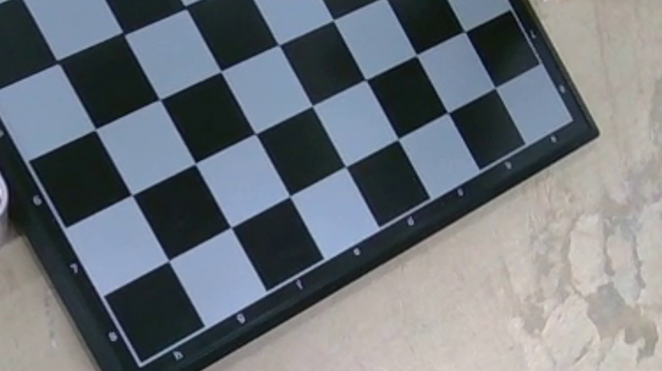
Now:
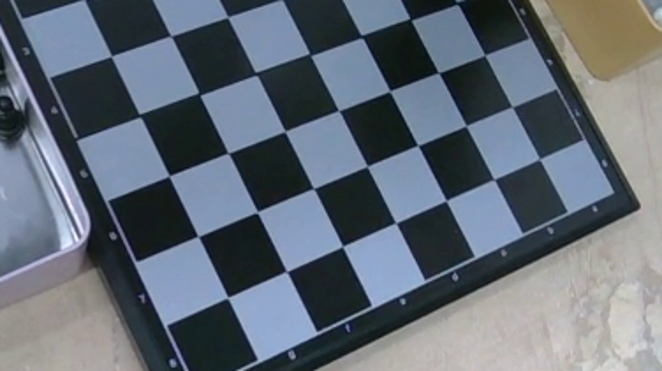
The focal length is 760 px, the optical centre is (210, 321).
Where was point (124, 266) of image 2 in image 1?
[52, 233]
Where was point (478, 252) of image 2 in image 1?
[433, 193]
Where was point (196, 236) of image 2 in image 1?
[129, 195]
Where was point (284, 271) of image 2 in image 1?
[228, 227]
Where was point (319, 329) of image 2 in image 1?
[269, 288]
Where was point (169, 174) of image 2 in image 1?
[96, 127]
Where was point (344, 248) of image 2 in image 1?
[291, 198]
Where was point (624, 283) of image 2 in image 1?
[583, 216]
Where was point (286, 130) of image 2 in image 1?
[221, 70]
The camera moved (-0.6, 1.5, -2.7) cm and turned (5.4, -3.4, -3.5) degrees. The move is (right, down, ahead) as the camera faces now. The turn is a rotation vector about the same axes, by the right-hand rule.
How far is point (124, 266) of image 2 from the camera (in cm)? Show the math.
In image 1: (52, 233)
Lens distortion: small
With the camera's turn undone = (52, 233) rotated by (-5.4, 3.4, 3.5) degrees = (103, 298)
Shift in y = 298 - 266 = 32 px
Pixels from centre = 298 - 321 = -23 px
Depth = (focal length * move down - pixels from centre * move ahead) / shift = (760 * 1.5 - (-23) * (-2.7)) / 32 = (1140 - 62.1) / 32 = 1077.9 / 32 = 33.7 cm
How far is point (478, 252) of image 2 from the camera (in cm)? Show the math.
In image 1: (433, 193)
Lens distortion: small
With the camera's turn undone = (433, 193) rotated by (-5.4, 3.4, 3.5) degrees = (486, 279)
Shift in y = 279 - 252 = 27 px
Pixels from centre = 279 - 321 = -42 px
Depth = (focal length * move down - pixels from centre * move ahead) / shift = (760 * 1.5 - (-42) * (-2.7)) / 27 = (1140 - 113.4) / 27 = 1026.6 / 27 = 38.0 cm
